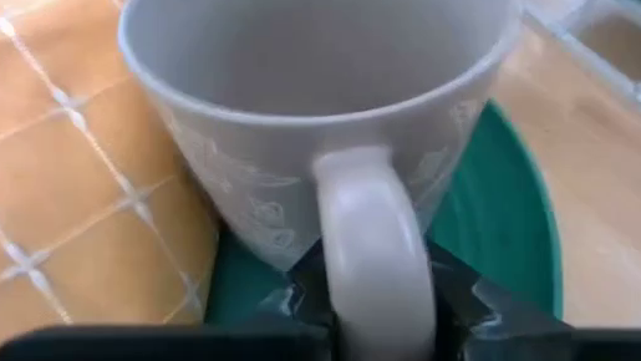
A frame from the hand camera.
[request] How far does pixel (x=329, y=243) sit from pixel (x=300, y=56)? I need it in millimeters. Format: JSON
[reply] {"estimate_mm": 108}
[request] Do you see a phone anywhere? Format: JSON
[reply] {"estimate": false}
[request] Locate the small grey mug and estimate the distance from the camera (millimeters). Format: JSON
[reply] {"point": [308, 90], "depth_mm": 167}
